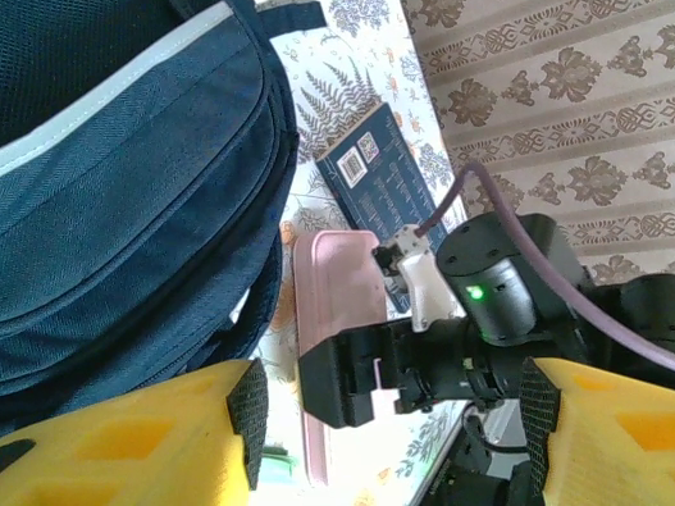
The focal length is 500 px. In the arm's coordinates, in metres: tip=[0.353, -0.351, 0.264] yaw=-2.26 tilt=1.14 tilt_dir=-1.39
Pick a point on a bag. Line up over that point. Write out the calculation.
Bag: pixel (135, 140)
Where the gripper would land: (39, 375)
Gap right in the picture ≈ 0.016 m
Gap up in the picture ≈ 0.099 m
Picture right, in the arm's axes = (cos(yaw), sin(yaw)) = (cos(-2.26), sin(-2.26)) = (-0.636, -0.772)
Picture up, in the arm's axes = (-sin(yaw), cos(yaw)) = (0.772, -0.636)
Move = gap right * picture right + gap up * picture up = 0.016 * (-0.636, -0.772) + 0.099 * (0.772, -0.636) = (0.066, -0.075) m
Target = tip + move = (0.353, -0.351) + (0.066, -0.075) = (0.419, -0.426) m
Length of the move = sqrt(0.066^2 + (-0.075)^2) = 0.100 m
Lined up before the move (within 0.02 m)? 0.100 >= 0.02, so no
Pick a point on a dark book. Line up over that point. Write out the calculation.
Dark book: pixel (372, 173)
Where the gripper would land: (39, 375)
Gap right in the picture ≈ 0.286 m
Gap up in the picture ≈ 0.184 m
Picture right, in the arm's axes = (cos(yaw), sin(yaw)) = (cos(-2.26), sin(-2.26)) = (-0.636, -0.772)
Picture up, in the arm's axes = (-sin(yaw), cos(yaw)) = (0.772, -0.636)
Move = gap right * picture right + gap up * picture up = 0.286 * (-0.636, -0.772) + 0.184 * (0.772, -0.636) = (-0.040, -0.338) m
Target = tip + move = (0.353, -0.351) + (-0.040, -0.338) = (0.313, -0.689) m
Length of the move = sqrt((-0.040)^2 + (-0.338)^2) = 0.340 m
Lined up before the move (within 0.02 m)? 0.340 >= 0.02, so no
